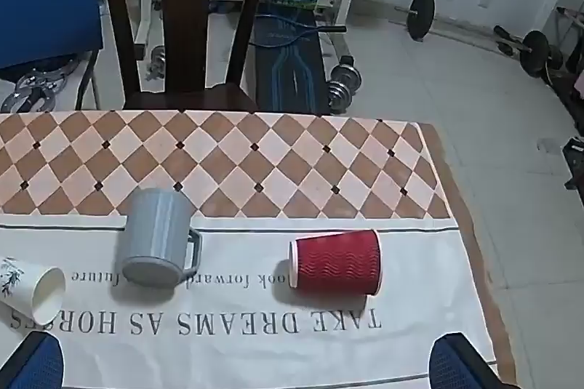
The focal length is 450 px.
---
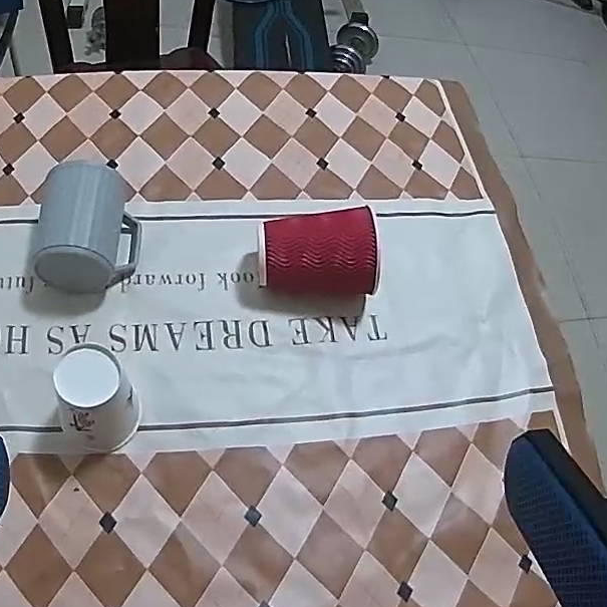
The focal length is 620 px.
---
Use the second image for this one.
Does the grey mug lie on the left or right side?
left
